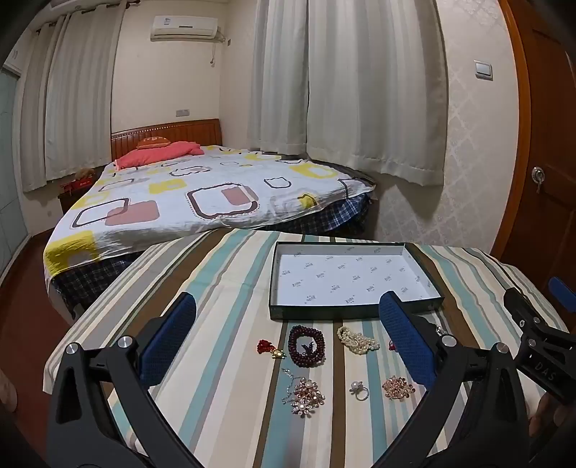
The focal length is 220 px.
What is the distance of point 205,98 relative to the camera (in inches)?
89.24

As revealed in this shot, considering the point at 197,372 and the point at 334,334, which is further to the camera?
the point at 334,334

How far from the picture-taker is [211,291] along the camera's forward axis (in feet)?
1.287

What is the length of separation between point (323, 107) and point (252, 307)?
118.9 cm

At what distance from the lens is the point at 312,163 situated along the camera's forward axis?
1.299 metres

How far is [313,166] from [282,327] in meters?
1.052

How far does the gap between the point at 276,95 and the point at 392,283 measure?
1.481 meters

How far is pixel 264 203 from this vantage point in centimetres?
83.8

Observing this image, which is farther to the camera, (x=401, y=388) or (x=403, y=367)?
(x=403, y=367)

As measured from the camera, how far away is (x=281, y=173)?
107.5cm

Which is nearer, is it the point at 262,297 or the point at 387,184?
the point at 262,297

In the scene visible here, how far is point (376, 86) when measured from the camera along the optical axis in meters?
0.850

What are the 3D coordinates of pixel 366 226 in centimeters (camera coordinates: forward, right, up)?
(125.9, 46.2, 3.1)

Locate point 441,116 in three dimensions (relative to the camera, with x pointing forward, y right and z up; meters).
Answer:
(0.690, 0.661, 0.500)

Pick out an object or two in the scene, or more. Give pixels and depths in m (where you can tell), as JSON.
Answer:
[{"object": "dark red bead bracelet", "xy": [307, 346]}, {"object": "bed", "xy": [202, 194], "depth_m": 0.786}, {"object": "red-corded gold charm", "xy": [270, 350], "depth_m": 0.284}, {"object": "pearl ring", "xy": [358, 391]}, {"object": "floral brooch", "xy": [306, 396], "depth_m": 0.220}, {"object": "rose-gold brooch", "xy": [398, 388], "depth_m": 0.216}]

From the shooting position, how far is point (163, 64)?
171.4 centimetres

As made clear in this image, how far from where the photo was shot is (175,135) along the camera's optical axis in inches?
85.45

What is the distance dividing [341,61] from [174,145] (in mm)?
1741
